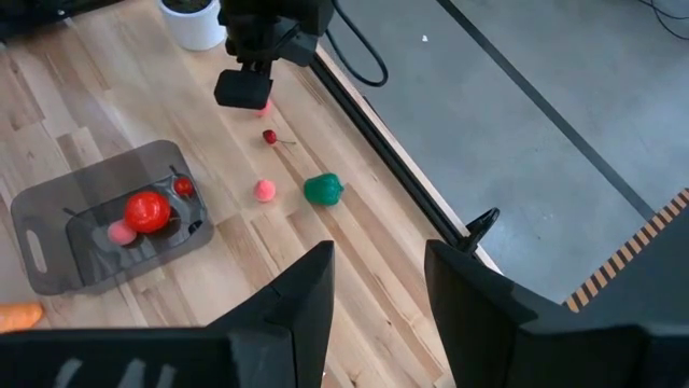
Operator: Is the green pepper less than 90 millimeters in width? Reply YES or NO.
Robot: YES
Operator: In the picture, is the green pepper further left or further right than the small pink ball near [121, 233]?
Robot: right
